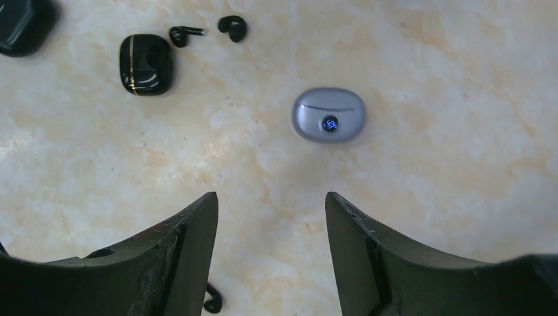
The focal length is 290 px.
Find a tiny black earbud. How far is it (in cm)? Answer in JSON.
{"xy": [233, 24], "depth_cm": 25.6}
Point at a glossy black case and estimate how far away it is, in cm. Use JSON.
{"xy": [146, 52], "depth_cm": 24.3}
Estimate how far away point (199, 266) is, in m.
0.112
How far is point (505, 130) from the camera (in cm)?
26.1
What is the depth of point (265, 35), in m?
0.261
